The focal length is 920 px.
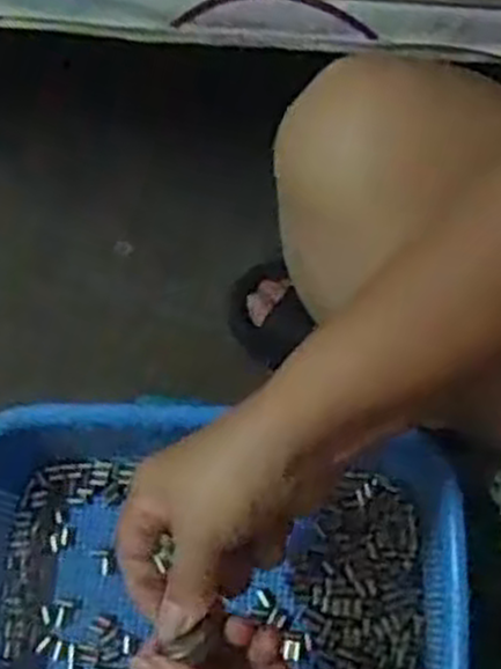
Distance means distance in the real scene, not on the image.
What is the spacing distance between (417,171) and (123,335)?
57.1 centimetres

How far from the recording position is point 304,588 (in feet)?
1.796

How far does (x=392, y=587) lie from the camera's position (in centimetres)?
54.6

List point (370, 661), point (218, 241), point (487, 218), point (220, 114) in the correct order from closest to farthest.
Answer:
1. point (487, 218)
2. point (370, 661)
3. point (220, 114)
4. point (218, 241)

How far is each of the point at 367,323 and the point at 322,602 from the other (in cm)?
21.5

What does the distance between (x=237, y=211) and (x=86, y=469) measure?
1.180ft

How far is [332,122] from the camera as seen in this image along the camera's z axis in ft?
1.461

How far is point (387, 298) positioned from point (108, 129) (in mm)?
494

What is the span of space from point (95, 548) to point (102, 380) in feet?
1.333

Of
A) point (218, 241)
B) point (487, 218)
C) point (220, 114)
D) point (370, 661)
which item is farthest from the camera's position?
point (218, 241)

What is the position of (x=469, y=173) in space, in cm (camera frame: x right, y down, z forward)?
(9.8, -7.2, 41.3)

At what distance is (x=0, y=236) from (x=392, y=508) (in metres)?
0.520

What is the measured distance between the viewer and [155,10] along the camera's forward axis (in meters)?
0.573

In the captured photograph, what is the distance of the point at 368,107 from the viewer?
43.6cm

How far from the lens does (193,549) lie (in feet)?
1.340

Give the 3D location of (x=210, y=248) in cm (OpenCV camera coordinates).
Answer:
(-3.9, -8.3, 90.0)

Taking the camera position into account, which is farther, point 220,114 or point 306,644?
point 220,114

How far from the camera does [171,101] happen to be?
80.4 cm

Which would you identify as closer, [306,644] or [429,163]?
[429,163]

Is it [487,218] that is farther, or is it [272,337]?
[272,337]

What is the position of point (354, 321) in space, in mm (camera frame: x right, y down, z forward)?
(46, -6, 407)

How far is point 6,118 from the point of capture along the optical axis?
83.8cm

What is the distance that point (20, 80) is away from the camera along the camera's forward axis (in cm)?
81.3
